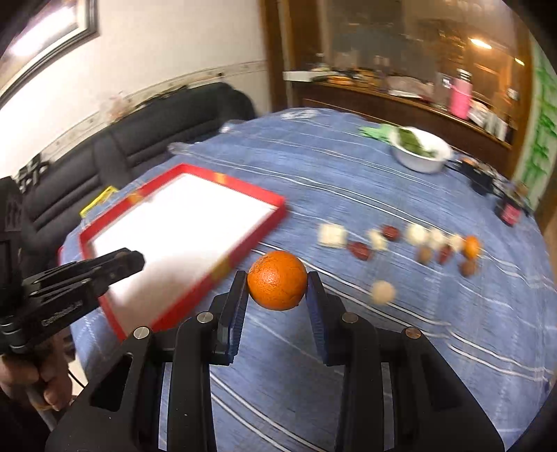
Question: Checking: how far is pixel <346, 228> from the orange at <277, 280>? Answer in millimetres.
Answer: 186mm.

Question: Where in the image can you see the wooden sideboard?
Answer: <400, 104>

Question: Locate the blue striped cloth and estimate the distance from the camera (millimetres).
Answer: <348, 167>, 374mm

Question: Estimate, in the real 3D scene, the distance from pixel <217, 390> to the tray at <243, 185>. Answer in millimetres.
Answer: 271mm.

